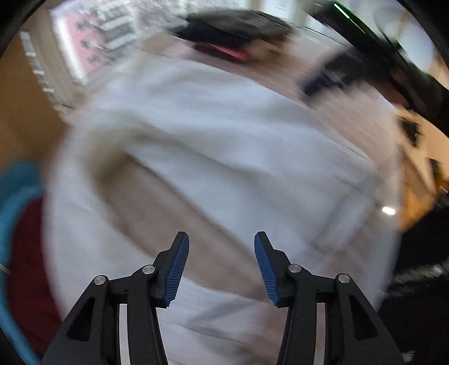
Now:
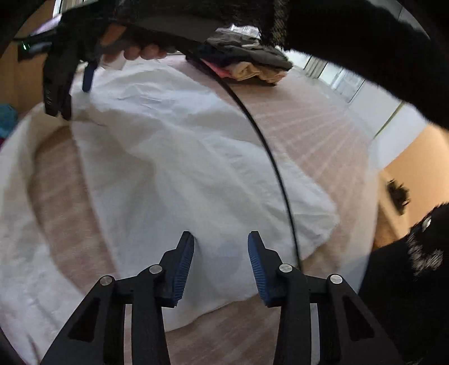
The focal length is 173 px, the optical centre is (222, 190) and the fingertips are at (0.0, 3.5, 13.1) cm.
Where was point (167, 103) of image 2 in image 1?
[224, 103]
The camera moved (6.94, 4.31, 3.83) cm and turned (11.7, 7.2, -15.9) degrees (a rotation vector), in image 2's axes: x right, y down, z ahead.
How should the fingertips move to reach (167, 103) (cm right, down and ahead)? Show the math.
In image 1: (224, 103)
Lens distortion: too large to triangulate
Depth ≈ 21.6 cm
Right of the camera ≈ -7.8 cm
Down from the camera ≈ -12.4 cm
Offset = (right, down, depth) - fingertips = (-7.8, -12.4, 21.6) - (0.0, 3.5, 13.1) = (-7.8, -15.9, 8.5) cm
Would closing now pinch that exact spot? no
